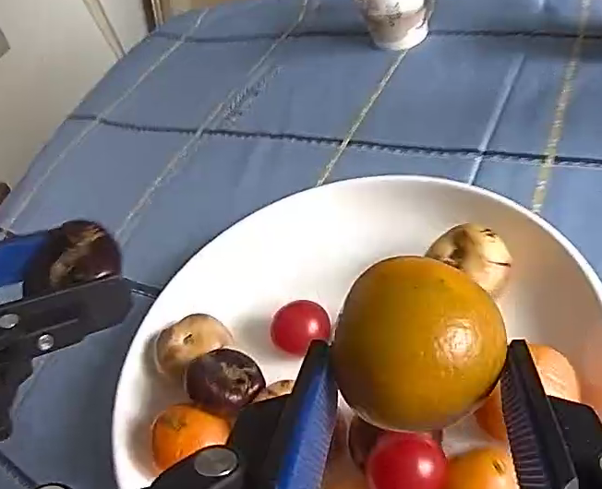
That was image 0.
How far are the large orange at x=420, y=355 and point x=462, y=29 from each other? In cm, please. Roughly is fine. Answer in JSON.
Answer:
{"answer_cm": 46}
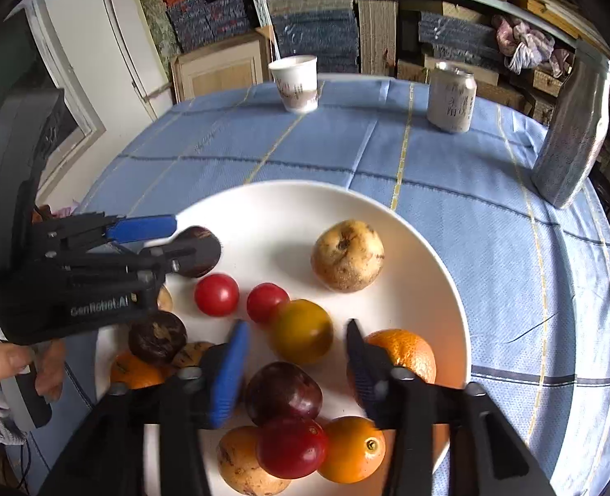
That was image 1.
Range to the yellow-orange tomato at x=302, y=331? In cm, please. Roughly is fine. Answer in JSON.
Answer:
{"answer_cm": 12}
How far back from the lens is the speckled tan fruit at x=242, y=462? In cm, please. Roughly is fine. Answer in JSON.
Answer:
{"answer_cm": 9}
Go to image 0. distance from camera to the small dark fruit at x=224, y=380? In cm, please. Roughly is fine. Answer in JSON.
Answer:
{"answer_cm": 27}
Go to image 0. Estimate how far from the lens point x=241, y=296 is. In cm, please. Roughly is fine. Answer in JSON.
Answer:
{"answer_cm": 34}
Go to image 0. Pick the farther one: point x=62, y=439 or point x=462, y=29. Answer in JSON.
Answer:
{"answer": "point x=462, y=29"}
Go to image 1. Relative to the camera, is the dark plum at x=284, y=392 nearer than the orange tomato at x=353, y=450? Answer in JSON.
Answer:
{"answer": false}
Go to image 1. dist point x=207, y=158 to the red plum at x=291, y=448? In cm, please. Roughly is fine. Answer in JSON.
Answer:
{"answer_cm": 35}
